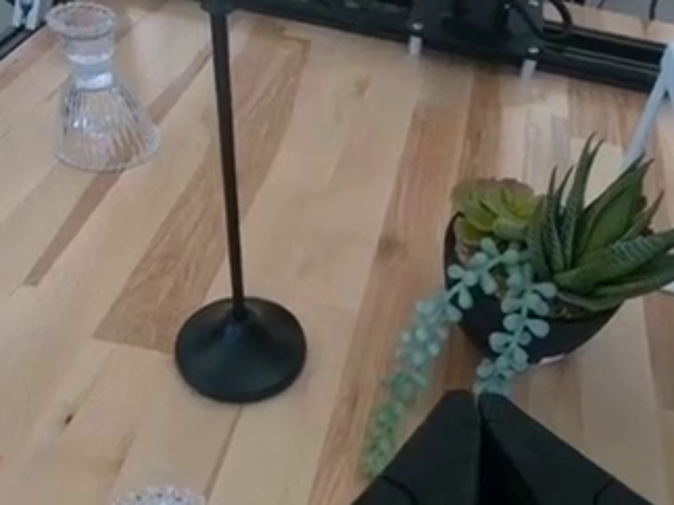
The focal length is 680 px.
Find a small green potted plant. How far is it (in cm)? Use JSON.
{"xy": [551, 257], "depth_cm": 32.4}
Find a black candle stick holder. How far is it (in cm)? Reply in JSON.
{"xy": [241, 349], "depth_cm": 34.5}
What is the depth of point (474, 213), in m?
0.356
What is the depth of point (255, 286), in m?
0.394
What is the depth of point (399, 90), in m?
0.566
